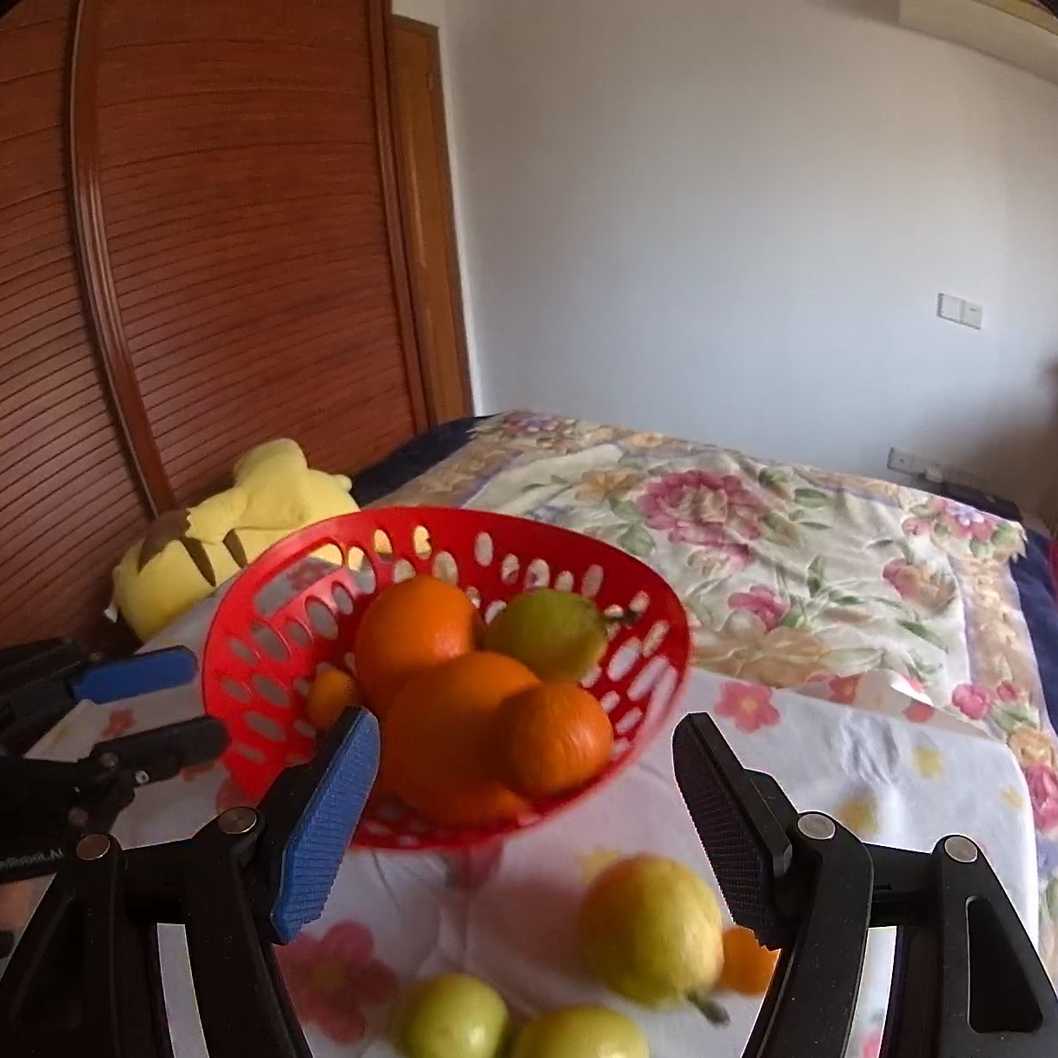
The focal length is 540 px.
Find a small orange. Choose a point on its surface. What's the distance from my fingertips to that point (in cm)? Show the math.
Where the fingertips would meet: at (529, 721), depth ~ 12.9 cm
Small orange: at (551, 730), depth ~ 17.0 cm
Forward = object depth - fingertip depth = 17.0 - 12.9 = 4.1 cm
Right of the fingertips ~ 0.7 cm
Down from the fingertips ~ 1.5 cm
Total distance = sqrt(forward**2 + right**2 + down**2) = sqrt(4.1**2 + 0.7**2 + 1.5**2) = 4.4 cm
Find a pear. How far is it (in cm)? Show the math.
Location: (556, 632)
Edge pixels: (506, 606), (599, 658)
Span in pixels = sqrt((599 - 506)**2 + (658 - 606)**2) = 107 px
Real span ~ 5.6 cm
Depth = focal length * real span / span in pixels = 540 * 5.6 / 107 = 28.3 cm
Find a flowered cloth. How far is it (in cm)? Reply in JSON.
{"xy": [802, 574], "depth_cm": 82.7}
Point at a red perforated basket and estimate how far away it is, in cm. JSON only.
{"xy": [286, 621], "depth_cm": 29.8}
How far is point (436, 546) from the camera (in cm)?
34.8
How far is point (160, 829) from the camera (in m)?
0.244
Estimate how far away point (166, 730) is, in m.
0.149
